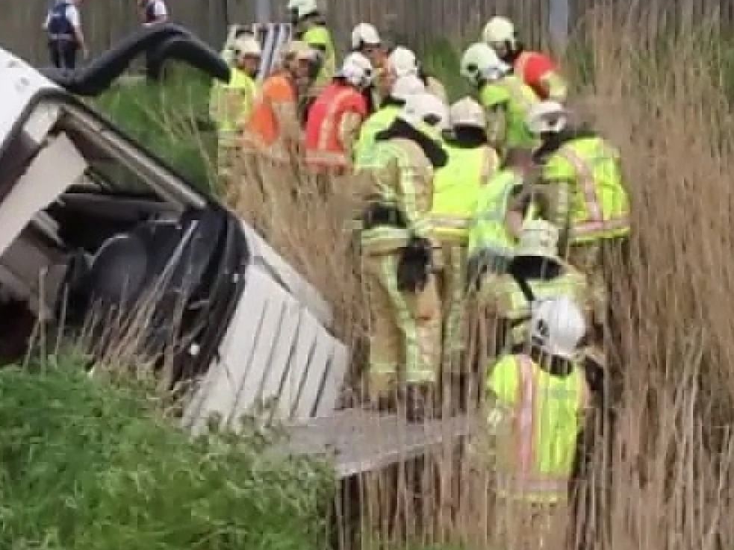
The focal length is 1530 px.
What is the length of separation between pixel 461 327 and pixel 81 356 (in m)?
1.37

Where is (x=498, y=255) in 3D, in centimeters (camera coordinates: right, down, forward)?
(41, -6, 479)

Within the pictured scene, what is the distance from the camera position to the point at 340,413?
15.3 feet

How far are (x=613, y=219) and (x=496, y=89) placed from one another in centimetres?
198

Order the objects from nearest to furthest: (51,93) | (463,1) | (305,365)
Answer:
(51,93) < (305,365) < (463,1)

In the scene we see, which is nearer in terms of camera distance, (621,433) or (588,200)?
(621,433)

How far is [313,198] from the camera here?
21.6ft

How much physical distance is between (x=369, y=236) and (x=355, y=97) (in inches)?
91.9

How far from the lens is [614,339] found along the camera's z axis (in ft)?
16.1

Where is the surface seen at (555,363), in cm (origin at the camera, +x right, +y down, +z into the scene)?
(49, 23, 401)

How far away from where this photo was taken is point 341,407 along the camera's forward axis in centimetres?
480

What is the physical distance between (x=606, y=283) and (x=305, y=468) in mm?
1975

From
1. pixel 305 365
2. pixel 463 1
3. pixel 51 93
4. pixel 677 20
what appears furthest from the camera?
pixel 463 1

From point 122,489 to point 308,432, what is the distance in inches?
47.5

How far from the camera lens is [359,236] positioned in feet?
18.3

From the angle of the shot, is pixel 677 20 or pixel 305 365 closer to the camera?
pixel 305 365

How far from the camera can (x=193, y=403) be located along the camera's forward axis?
3990mm

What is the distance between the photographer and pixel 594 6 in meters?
8.05

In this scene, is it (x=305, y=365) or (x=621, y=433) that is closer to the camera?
(x=621, y=433)

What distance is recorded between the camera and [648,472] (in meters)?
3.75

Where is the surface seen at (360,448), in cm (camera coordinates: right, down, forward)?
(-2, 46, 410)

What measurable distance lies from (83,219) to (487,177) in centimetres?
152

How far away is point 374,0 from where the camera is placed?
13.0 metres
